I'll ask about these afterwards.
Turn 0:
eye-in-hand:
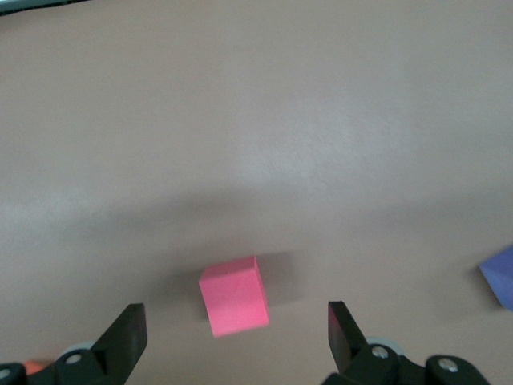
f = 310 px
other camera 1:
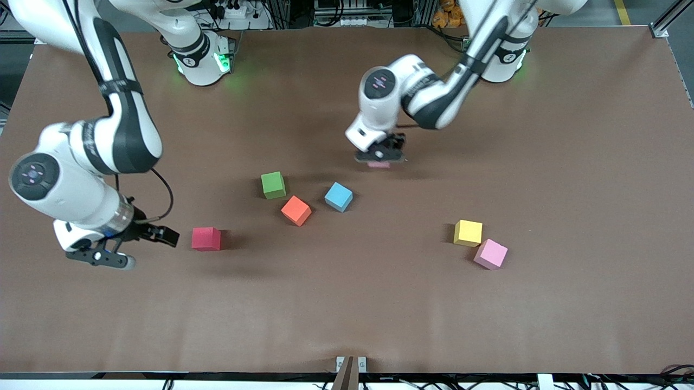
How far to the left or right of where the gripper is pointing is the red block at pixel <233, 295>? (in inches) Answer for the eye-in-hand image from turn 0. Around 0.5 inches left.
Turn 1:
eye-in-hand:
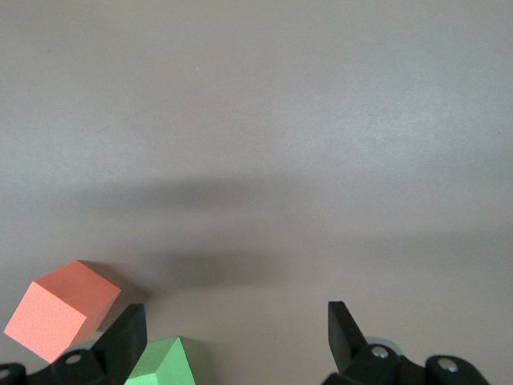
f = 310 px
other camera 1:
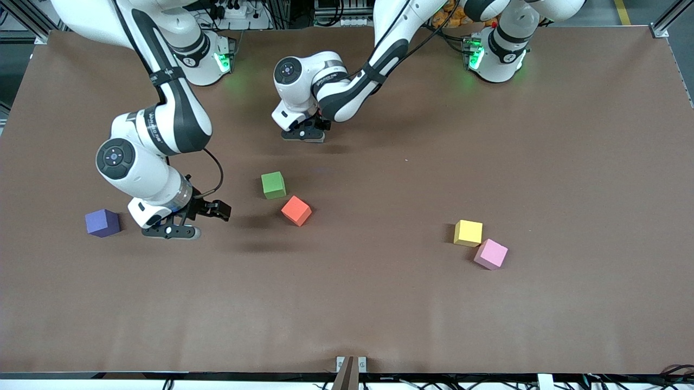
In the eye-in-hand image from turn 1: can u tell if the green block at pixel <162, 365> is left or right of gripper Should be left.
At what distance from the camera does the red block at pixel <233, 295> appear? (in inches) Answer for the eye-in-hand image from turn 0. It's roughly 12.4 inches from the lens.
